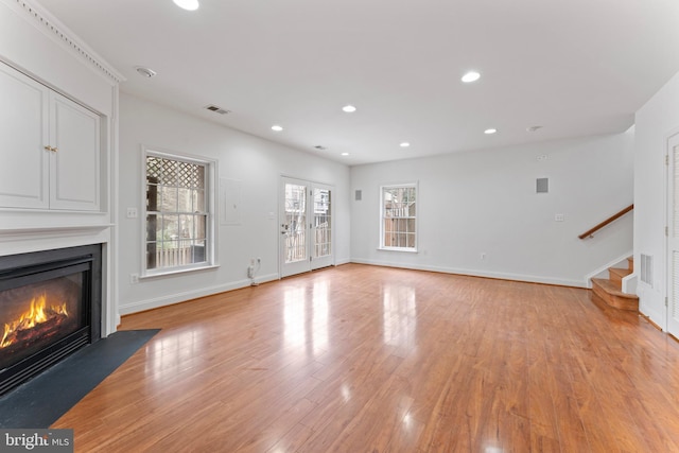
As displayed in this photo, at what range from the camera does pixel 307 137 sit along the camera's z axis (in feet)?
16.0

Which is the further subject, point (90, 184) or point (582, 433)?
point (90, 184)

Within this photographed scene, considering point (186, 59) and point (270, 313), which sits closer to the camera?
point (186, 59)

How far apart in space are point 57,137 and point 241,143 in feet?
8.53

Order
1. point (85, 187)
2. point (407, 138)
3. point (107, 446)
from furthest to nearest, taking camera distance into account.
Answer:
point (407, 138), point (85, 187), point (107, 446)

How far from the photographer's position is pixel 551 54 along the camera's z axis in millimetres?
2400

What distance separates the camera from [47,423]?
158 centimetres

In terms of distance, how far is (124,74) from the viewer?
2818mm

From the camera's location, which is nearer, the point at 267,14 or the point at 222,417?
the point at 222,417

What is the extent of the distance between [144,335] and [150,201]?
5.83ft

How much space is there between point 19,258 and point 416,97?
385cm

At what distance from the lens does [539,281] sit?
16.8 feet

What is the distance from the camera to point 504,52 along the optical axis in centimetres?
238

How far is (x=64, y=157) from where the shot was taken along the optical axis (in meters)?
2.24

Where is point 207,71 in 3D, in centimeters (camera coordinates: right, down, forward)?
(-132, -155, 274)

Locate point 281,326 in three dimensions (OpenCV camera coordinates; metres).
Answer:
(-0.64, 1.10, 3.03)

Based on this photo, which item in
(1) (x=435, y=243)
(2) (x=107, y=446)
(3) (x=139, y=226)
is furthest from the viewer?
(1) (x=435, y=243)

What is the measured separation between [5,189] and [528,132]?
6.11 meters

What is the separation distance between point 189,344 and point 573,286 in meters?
5.95

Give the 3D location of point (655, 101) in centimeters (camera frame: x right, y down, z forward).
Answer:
(365, -145, 317)

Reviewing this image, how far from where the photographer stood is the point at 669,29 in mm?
2082

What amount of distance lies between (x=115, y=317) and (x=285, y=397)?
228 cm

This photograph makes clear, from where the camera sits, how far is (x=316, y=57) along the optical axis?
8.16ft
